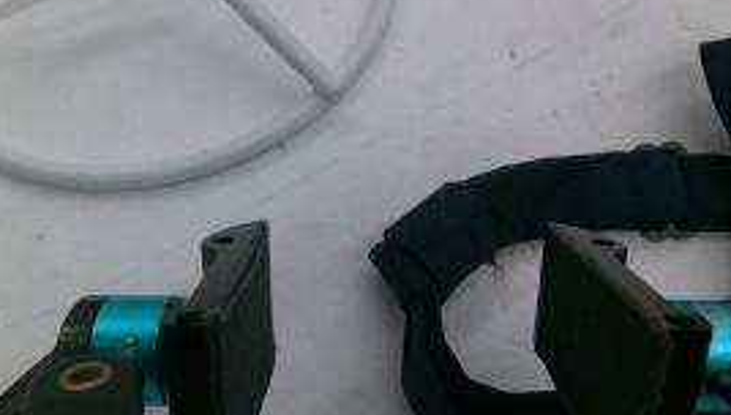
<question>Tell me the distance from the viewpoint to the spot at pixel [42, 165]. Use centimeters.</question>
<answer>Approximately 13.9 cm.</answer>
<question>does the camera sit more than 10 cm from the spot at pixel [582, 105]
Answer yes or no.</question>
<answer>yes</answer>
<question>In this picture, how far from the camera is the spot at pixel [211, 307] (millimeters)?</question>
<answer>Looks like 72 mm.</answer>
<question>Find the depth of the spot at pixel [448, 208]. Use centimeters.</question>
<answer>It's about 11.9 cm away.</answer>
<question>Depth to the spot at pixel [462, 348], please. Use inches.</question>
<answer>Roughly 4.9 in.</answer>
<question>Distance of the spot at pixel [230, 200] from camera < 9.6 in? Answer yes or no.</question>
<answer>yes</answer>
